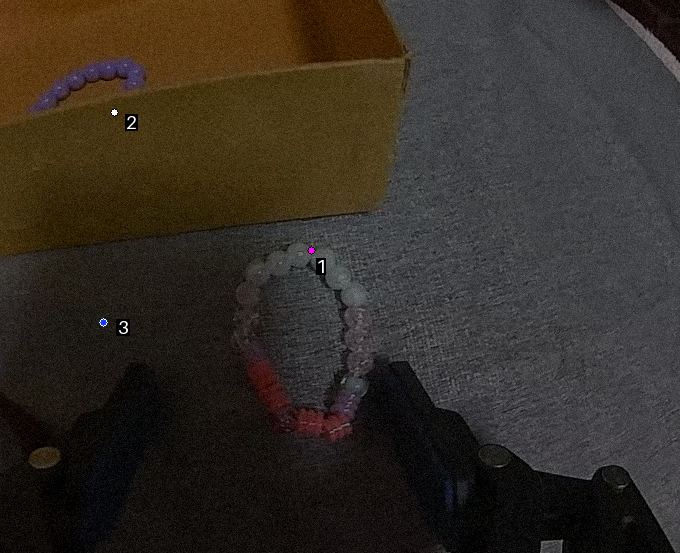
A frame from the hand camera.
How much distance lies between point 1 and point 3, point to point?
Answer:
7.1 centimetres
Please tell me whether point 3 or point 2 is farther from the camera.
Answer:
point 3
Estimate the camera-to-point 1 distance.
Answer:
14.3 centimetres
